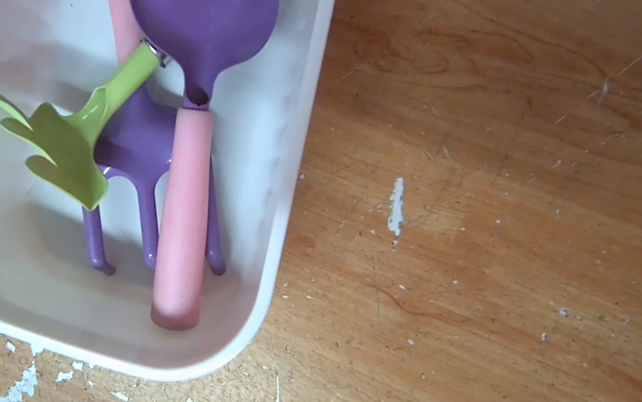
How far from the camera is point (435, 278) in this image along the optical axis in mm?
252

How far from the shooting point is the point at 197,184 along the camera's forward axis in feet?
0.658

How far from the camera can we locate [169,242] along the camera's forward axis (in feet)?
0.655

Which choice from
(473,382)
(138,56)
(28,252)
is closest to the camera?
(138,56)

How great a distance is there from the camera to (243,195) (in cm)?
23.8

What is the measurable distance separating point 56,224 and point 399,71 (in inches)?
8.14

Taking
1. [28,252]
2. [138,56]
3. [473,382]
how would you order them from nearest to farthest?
[138,56] → [28,252] → [473,382]

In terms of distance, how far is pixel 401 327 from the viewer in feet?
0.828

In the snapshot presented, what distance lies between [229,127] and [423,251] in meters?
0.118

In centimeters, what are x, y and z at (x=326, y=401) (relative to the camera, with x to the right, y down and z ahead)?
(0.1, 10.4, 25.1)

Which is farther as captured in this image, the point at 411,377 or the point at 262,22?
the point at 411,377

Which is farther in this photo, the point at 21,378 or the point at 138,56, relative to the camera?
the point at 21,378

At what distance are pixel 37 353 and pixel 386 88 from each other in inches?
9.85

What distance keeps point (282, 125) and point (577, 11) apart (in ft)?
0.476

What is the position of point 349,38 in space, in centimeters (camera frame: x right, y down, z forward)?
(1.2, -7.8, 24.1)

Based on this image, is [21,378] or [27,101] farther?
[21,378]

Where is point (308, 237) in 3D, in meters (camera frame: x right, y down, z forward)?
(-0.009, 0.019, 0.245)

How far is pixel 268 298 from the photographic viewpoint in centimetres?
17.8

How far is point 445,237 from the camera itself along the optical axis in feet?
0.825

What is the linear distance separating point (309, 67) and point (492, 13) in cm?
11.7

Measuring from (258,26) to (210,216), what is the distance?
90 millimetres

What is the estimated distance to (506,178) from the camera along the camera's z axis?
0.828 feet

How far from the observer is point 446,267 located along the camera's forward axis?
25.2 cm
